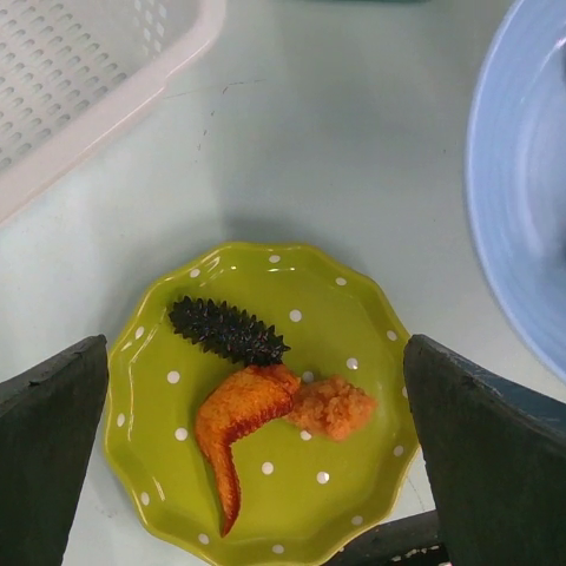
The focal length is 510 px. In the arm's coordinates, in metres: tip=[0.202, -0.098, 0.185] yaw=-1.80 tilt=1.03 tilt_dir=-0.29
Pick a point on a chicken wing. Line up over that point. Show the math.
Chicken wing: at (248, 401)
Where the gripper would land: (235, 357)
Offset right in the picture ~ 0.007 m
Offset up in the picture ~ -0.025 m
Picture right, in the arm's axes = (cos(yaw), sin(yaw)) = (cos(-1.80), sin(-1.80)) = (-0.227, -0.974)
Picture up, in the arm's axes = (-sin(yaw), cos(yaw)) = (0.974, -0.227)
Move = offset right * picture right + offset up * picture up = 0.007 * (-0.227, -0.974) + (-0.025) * (0.974, -0.227) = (-0.026, -0.001) m
New position = tip + move = (0.202, -0.098) + (-0.026, -0.001) = (0.176, -0.099) m
Distance to move = sqrt((-0.026)**2 + (-0.001)**2) = 0.026 m
Lined up before moving (within 0.02 m)? 0.026 >= 0.02, so no
